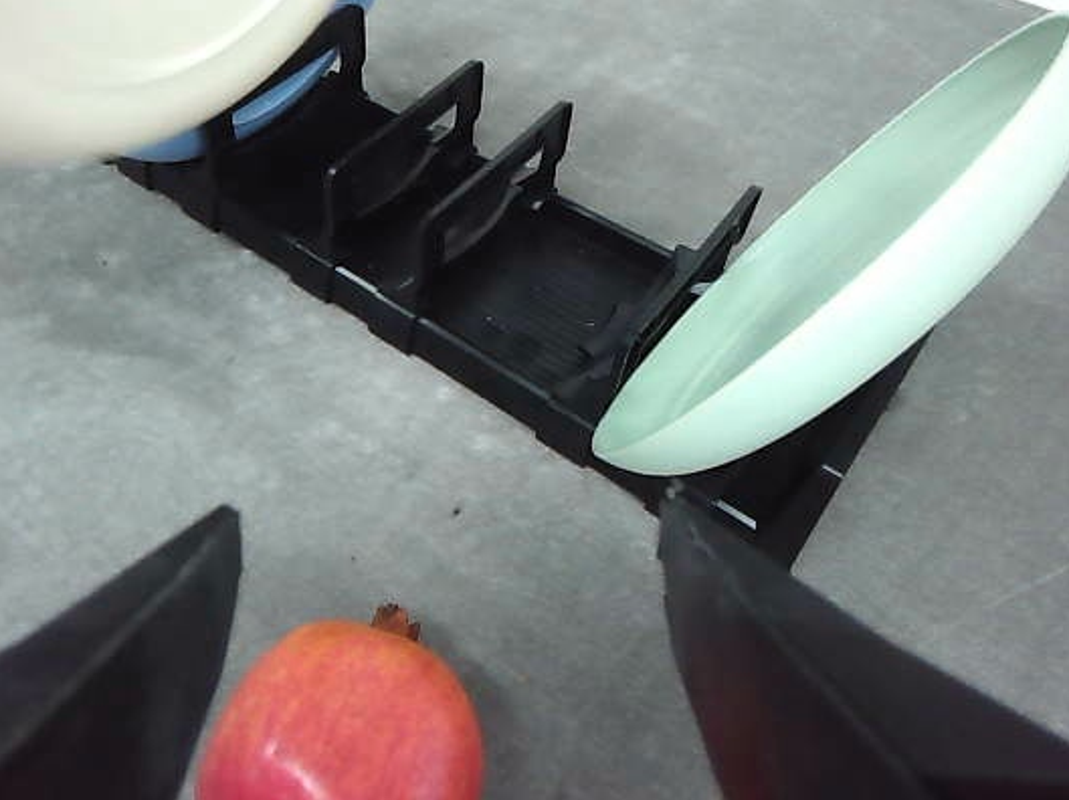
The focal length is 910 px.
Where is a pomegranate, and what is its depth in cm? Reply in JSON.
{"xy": [342, 722], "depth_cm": 23.7}
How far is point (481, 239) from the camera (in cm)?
42.0
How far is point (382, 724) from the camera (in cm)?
23.7
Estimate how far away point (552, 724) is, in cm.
30.4
